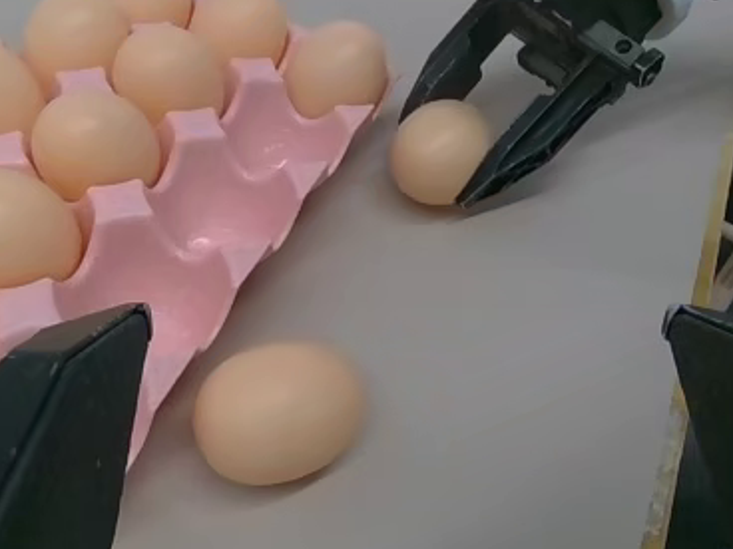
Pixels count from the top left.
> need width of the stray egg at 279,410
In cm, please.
around 4.7 cm
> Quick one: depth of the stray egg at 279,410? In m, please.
around 0.197 m
